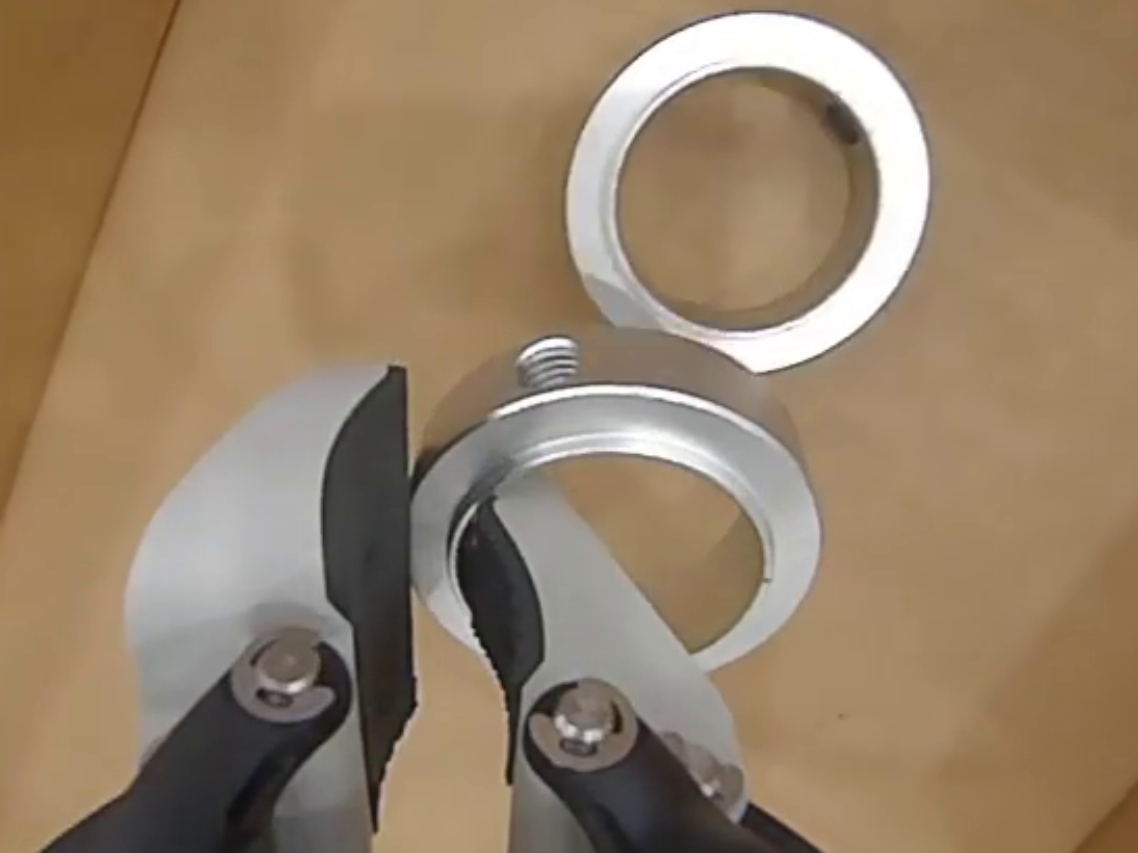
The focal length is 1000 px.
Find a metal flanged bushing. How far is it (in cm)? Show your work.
Location: (870, 107)
Endpoints: (584, 128), (919, 240)
Size in the image = sqrt((919 - 584)**2 + (240 - 128)**2) = 353 px
Real size ~ 4.9 cm
Depth = focal length * real size / size in the image = 1000 * 4.9 / 353 = 13.9 cm
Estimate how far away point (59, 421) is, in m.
0.18
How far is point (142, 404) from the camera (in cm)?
17.7
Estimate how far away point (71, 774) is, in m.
0.20
